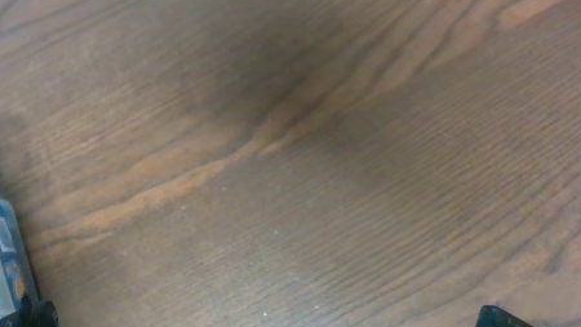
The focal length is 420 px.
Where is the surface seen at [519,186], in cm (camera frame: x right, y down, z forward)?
(17.2, 1.8, 32.5)

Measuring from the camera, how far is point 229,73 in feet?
1.209

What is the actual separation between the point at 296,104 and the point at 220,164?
82 millimetres

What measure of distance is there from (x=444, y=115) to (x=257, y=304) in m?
0.210

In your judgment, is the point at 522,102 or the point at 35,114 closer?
the point at 522,102

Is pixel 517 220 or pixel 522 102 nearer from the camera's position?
pixel 517 220

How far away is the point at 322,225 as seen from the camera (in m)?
0.329

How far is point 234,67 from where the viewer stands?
0.369m

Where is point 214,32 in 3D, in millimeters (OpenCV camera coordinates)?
(-69, -117, 380)

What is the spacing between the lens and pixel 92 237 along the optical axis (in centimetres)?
34.1

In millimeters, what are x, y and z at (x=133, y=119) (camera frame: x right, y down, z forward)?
(-139, -39, 365)

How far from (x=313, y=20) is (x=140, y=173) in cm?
20.1

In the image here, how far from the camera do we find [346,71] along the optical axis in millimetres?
360

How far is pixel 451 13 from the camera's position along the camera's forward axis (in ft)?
1.200

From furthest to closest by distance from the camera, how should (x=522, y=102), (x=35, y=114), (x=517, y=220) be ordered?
(x=35, y=114)
(x=522, y=102)
(x=517, y=220)

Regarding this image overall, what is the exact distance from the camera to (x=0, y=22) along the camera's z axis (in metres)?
0.402

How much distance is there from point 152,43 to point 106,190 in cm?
14.1

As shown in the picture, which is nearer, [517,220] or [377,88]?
[517,220]

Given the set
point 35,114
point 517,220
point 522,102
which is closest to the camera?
point 517,220

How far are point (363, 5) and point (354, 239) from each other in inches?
7.95

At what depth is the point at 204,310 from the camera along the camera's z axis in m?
0.319

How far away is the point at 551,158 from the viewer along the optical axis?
32.9 centimetres

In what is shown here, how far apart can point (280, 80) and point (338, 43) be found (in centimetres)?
5.9
